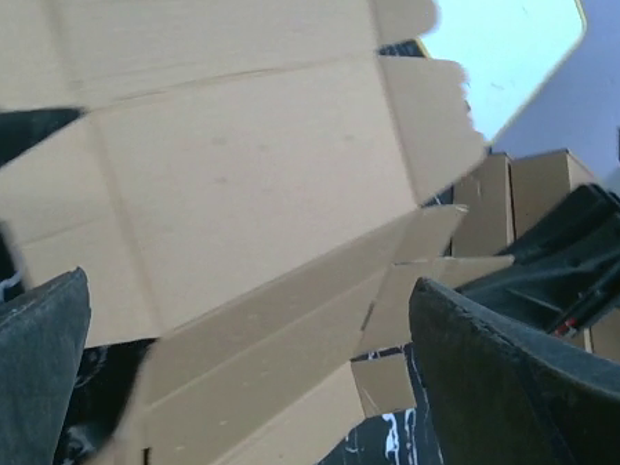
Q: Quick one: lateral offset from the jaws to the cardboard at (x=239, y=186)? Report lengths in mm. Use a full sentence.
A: The side offset from the fingertips to the cardboard at (x=239, y=186) works out to 4 millimetres to the left.
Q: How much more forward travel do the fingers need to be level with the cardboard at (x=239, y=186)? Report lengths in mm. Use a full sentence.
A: Projected onto the approach axis, the distance from the fingertips to the cardboard at (x=239, y=186) comes to 80 millimetres.
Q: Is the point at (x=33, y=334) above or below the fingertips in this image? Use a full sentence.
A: In the image, the point at (x=33, y=334) is below the fingertips.
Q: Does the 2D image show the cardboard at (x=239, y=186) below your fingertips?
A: No.
